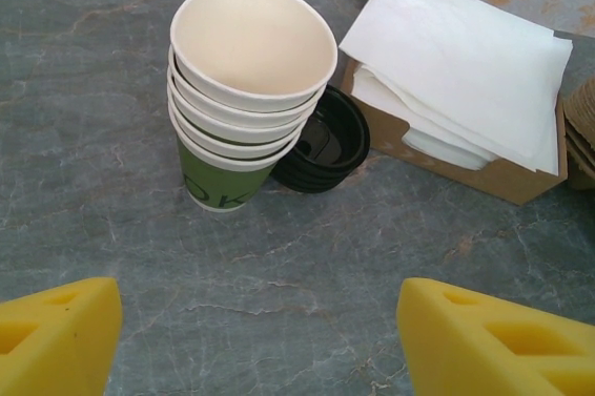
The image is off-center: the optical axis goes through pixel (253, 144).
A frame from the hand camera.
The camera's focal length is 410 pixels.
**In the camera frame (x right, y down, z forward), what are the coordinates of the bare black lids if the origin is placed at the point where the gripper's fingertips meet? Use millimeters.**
(63, -35, 265)

